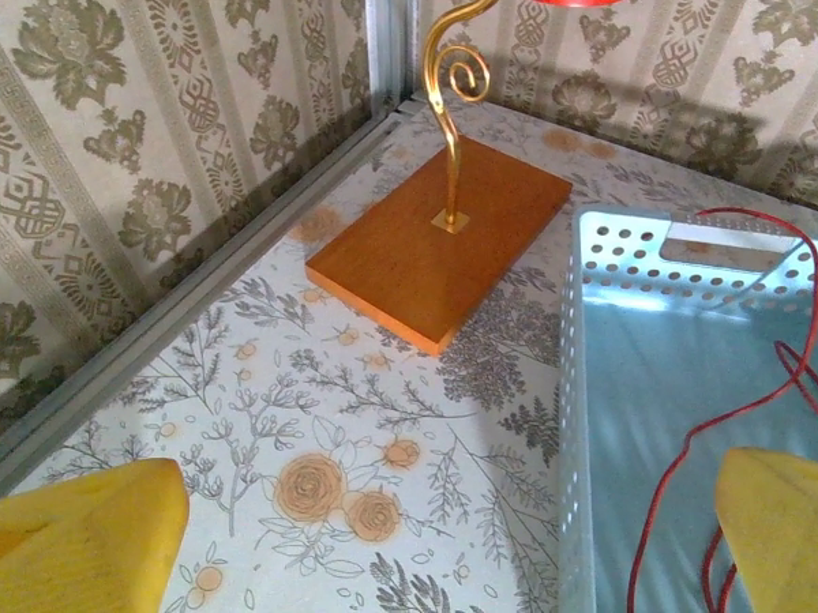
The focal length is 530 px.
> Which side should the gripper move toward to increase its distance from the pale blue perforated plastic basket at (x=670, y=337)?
left
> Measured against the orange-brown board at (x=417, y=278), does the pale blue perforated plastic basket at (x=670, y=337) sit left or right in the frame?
right
